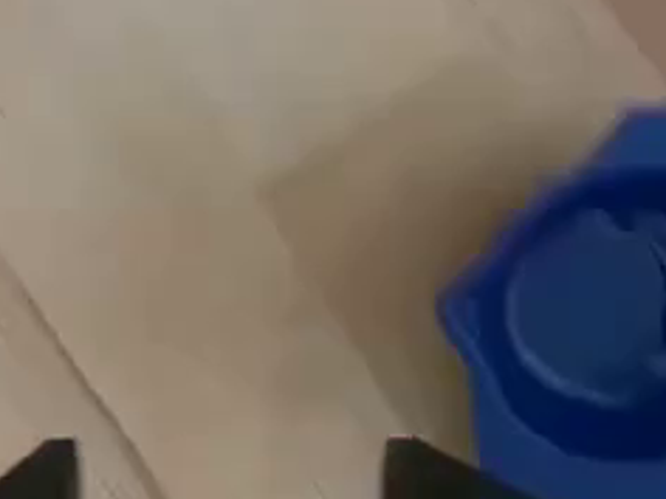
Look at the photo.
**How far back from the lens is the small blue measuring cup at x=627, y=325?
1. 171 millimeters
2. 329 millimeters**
1

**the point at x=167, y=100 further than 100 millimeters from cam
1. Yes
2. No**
1

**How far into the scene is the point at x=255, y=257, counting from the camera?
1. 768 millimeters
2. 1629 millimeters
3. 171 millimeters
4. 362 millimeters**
3

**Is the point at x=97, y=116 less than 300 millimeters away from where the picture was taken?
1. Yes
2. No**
1

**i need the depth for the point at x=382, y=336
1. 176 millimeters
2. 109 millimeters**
1

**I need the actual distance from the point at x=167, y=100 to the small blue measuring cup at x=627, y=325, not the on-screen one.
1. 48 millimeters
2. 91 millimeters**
2

